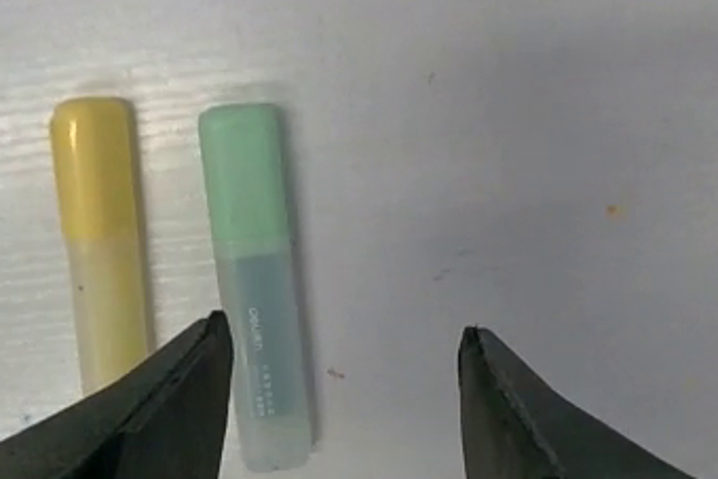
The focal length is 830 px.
Question: State which way the small yellow cap at x=89, y=127 must move sideways for it to be horizontally centred in the photo.
Answer: right

Question: For a robot that picked up the mint green cap at x=239, y=133, which way would it carry it to reach the small yellow cap at x=89, y=127, left or right in the frame?
Answer: left

Question: In terms of width, is the mint green cap at x=239, y=133 smaller than 50 millimeters? (Y/N)
Answer: Y

Question: Does the small yellow cap at x=89, y=127 come in narrower than 50 millimeters? (Y/N)
Answer: Y

